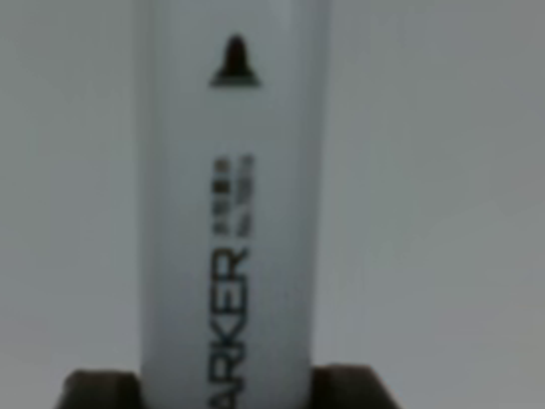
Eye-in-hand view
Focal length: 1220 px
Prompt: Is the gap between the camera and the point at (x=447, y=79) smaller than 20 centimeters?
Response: No

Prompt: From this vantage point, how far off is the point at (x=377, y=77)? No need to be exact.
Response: The depth is 30 centimeters.

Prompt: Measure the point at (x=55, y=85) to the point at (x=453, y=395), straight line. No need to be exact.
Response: roughly 13 centimeters

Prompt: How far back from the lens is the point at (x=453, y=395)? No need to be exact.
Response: Somewhere near 31 centimeters.

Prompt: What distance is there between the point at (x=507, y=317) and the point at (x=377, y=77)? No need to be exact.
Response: About 7 centimeters apart.

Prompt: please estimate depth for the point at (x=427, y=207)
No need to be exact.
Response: Depth: 31 centimeters.

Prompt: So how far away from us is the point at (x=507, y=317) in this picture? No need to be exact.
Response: About 32 centimeters.

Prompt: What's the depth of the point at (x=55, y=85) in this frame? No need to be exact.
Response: 28 centimeters.

